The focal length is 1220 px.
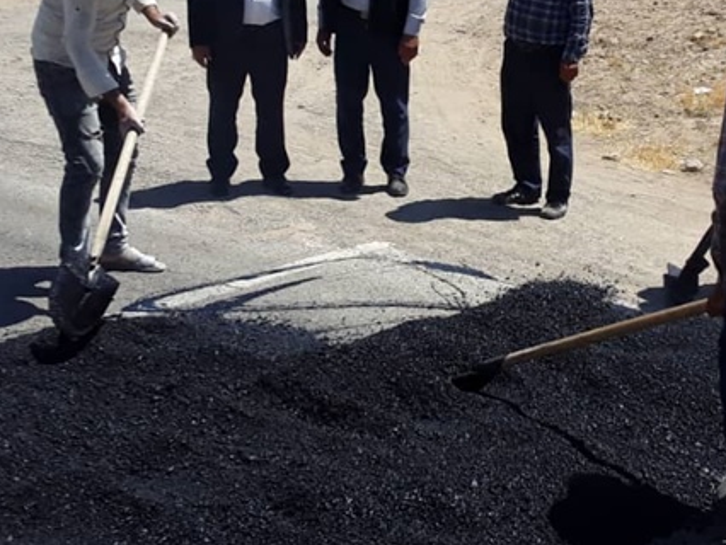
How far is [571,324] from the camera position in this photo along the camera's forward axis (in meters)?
5.18

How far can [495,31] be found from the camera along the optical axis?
13100 mm

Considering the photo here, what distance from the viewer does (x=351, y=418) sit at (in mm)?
4285

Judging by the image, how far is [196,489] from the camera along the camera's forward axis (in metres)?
3.83

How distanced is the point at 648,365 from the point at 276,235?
2.73 meters

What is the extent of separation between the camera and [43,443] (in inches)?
161

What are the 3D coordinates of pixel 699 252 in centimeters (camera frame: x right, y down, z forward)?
(158, -9, 563)

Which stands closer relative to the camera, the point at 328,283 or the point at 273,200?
the point at 328,283

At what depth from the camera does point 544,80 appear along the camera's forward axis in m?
6.91

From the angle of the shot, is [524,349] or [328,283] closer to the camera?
[524,349]

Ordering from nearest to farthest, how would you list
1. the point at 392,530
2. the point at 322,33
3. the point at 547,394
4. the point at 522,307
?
1. the point at 392,530
2. the point at 547,394
3. the point at 522,307
4. the point at 322,33

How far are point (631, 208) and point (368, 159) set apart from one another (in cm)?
199

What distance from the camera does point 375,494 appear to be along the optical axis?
3.80 metres

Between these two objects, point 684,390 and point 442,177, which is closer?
point 684,390

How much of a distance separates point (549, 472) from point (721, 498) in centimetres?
55

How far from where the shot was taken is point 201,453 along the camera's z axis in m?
4.05

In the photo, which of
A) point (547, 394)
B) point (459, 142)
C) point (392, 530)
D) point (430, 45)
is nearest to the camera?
point (392, 530)

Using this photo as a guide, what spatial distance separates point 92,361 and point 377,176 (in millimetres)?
3753

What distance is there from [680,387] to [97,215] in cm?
365

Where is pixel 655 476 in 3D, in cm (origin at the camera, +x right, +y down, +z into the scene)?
(98, 68, 405)

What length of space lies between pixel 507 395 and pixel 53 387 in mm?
1634

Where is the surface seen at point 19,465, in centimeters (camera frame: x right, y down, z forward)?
(-106, 60, 394)

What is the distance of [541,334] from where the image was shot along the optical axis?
16.6ft
